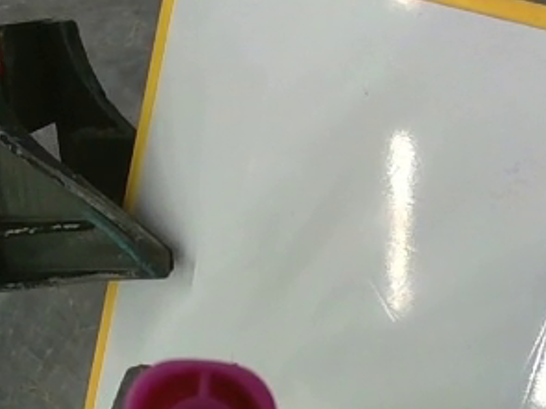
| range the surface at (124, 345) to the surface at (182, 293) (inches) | 2 |
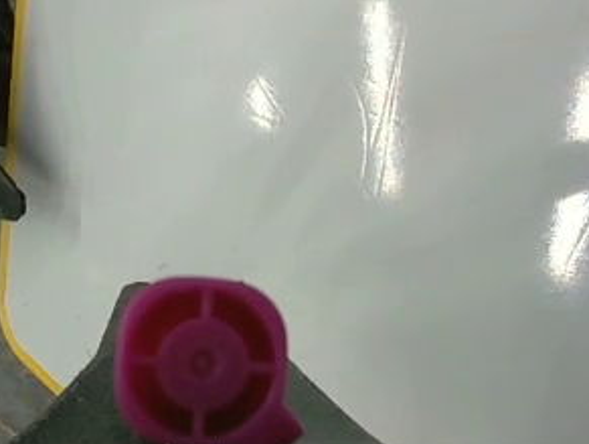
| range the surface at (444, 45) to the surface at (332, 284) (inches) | 3 |
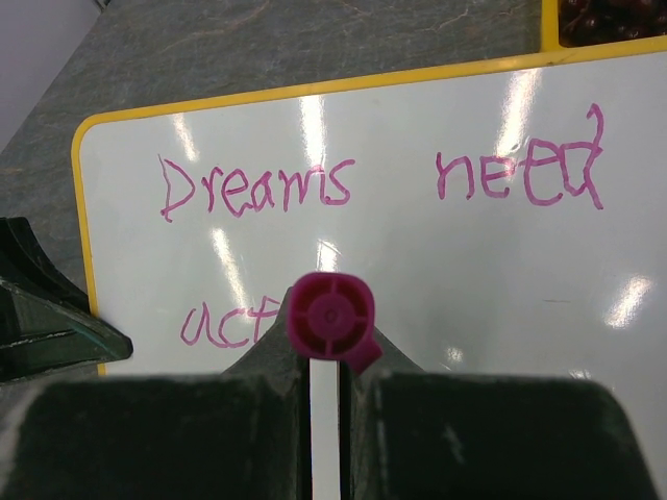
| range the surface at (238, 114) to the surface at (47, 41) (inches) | 28 |
